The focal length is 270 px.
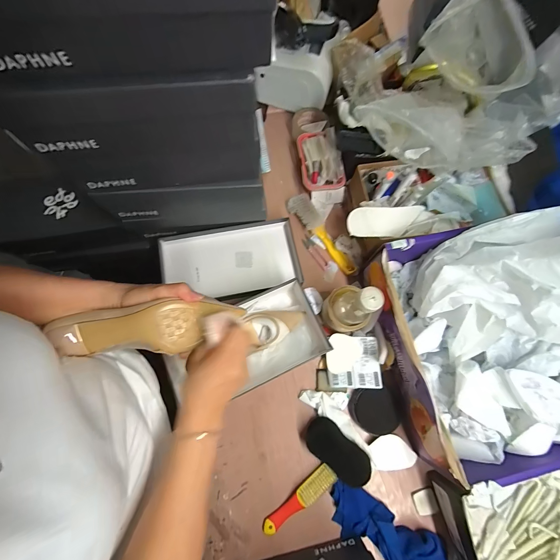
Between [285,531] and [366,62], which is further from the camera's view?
[366,62]

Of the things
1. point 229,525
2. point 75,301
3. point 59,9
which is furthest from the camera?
point 229,525

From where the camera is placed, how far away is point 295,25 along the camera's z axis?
63.0 cm

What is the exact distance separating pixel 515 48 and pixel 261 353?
732 mm

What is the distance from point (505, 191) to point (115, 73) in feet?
2.356

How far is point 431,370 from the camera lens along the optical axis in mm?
498

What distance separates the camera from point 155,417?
364mm

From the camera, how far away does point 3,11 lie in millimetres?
231

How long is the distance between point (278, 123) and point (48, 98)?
1.946 feet

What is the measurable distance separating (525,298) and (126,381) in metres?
0.603

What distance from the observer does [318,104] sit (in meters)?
0.744

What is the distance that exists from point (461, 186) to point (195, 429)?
2.388 ft

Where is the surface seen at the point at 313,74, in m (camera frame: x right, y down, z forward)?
(0.085, -0.514, 0.682)

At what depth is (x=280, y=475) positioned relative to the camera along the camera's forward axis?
521 mm

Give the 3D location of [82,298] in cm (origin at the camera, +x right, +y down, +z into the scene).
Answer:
(-24.6, 2.3, 33.9)

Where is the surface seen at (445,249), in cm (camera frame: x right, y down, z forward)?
(31.3, -5.9, 51.4)

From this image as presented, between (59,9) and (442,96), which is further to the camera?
(442,96)

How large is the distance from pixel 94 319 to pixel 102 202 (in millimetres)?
265

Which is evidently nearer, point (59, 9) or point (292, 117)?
point (59, 9)

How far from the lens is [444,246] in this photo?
20.08 inches

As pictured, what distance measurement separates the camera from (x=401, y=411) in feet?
1.817

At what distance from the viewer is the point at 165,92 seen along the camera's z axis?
30.6cm

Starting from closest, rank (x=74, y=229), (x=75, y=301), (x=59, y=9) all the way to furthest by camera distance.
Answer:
(x=59, y=9) < (x=75, y=301) < (x=74, y=229)
